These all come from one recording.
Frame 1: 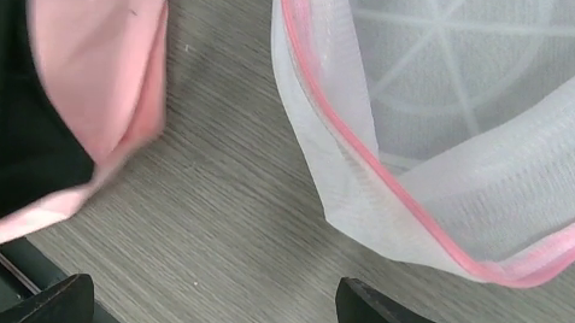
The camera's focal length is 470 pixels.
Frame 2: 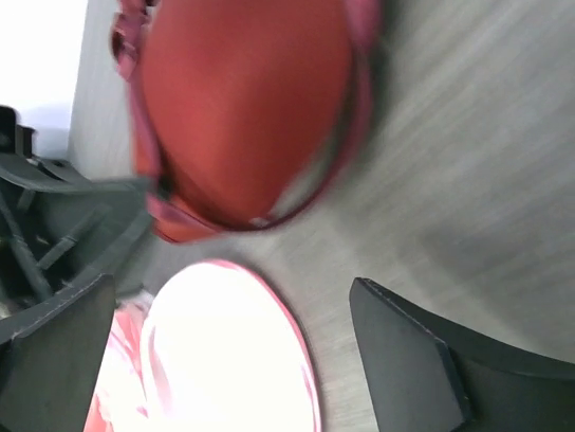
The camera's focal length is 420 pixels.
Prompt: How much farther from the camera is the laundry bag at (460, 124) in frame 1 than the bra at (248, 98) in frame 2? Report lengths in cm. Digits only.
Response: 8.1

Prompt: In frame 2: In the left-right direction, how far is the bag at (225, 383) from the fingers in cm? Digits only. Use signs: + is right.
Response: -0.6

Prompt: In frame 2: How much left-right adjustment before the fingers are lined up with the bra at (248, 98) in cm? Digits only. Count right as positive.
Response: 0.6

